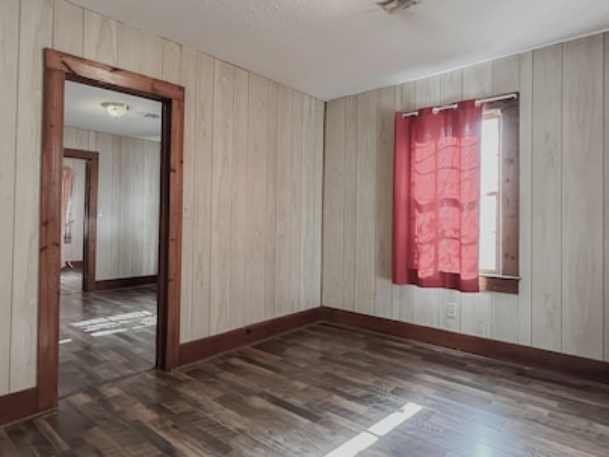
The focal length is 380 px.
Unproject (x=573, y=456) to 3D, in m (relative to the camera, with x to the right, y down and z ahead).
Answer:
(1.23, 1.07, 2.06)

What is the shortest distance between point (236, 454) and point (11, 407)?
4.10 feet

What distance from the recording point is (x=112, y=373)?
2.58 m

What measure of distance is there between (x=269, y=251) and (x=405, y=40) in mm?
2057

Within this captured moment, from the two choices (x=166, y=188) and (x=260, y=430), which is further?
(x=166, y=188)

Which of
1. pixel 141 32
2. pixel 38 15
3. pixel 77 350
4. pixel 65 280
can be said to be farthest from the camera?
pixel 65 280

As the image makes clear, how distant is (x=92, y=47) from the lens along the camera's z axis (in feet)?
7.16

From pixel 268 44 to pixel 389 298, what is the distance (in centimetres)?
256

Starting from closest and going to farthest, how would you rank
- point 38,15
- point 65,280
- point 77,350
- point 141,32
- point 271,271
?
point 38,15 → point 141,32 → point 77,350 → point 271,271 → point 65,280

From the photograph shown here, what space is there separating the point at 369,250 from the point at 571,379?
1766 mm

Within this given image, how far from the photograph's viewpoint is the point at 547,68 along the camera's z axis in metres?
3.12

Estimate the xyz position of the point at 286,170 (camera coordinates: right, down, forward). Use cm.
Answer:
(-22, -59, 381)

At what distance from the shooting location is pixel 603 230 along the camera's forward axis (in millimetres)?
2966

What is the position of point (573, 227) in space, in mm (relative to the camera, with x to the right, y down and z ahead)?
(1878, -16, 3068)

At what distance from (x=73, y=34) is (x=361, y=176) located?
2842 mm

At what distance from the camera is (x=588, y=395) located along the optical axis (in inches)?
109

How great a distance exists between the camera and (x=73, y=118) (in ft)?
15.4

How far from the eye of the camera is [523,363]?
10.7 ft

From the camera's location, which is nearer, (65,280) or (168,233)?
(168,233)

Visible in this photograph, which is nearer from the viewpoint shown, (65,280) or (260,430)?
(260,430)

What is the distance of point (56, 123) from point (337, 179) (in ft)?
9.29

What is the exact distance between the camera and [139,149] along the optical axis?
6.02 meters

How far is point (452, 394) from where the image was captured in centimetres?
265
